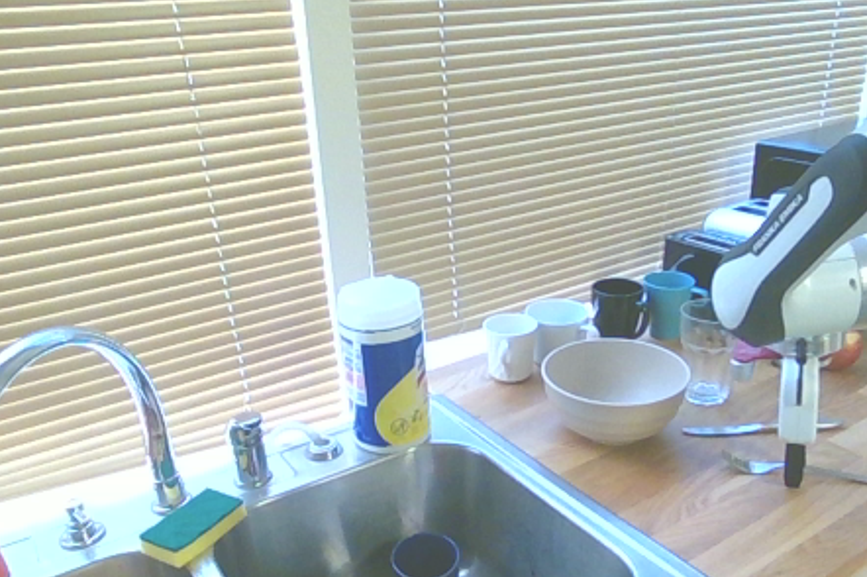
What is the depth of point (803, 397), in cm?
78.7
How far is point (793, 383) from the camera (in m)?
0.791
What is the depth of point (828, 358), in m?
0.840
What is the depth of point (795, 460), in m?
0.876
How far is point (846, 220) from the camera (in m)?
0.582
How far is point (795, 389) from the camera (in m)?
0.780
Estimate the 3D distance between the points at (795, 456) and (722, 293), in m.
0.264
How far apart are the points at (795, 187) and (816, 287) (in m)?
0.118
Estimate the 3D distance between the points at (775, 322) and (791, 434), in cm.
16.2
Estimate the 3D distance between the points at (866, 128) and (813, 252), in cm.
10.0
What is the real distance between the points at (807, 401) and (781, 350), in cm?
7.0
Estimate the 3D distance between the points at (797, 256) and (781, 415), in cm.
23.4
